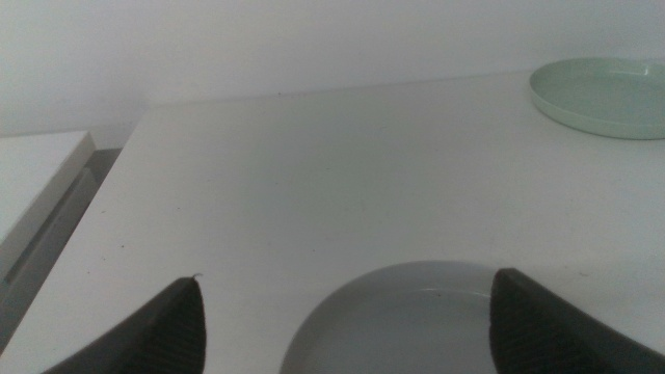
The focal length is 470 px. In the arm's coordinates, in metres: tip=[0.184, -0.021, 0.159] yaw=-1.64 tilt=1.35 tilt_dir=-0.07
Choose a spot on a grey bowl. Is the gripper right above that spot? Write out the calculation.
Grey bowl: at (400, 316)
Spot straight below the gripper: below the picture
Gap right in the picture ≈ 0.032 m
Gap up in the picture ≈ 0.117 m
Picture right, in the arm's axes = (cos(yaw), sin(yaw)) = (cos(-1.64), sin(-1.64)) = (-0.069, -0.998)
Picture up, in the arm's axes = (-sin(yaw), cos(yaw)) = (0.998, -0.069)
Move = gap right × picture right + gap up × picture up = 0.032 × (-0.069, -0.998) + 0.117 × (0.998, -0.069) = (0.115, -0.040) m
New position = tip + move = (0.184, -0.021) + (0.115, -0.040) = (0.299, -0.061) m
Distance to move = √(0.115² + (-0.040)²) = 0.122 m
Lined up (within 0.02 m)? 0.122 ≥ 0.02, so no
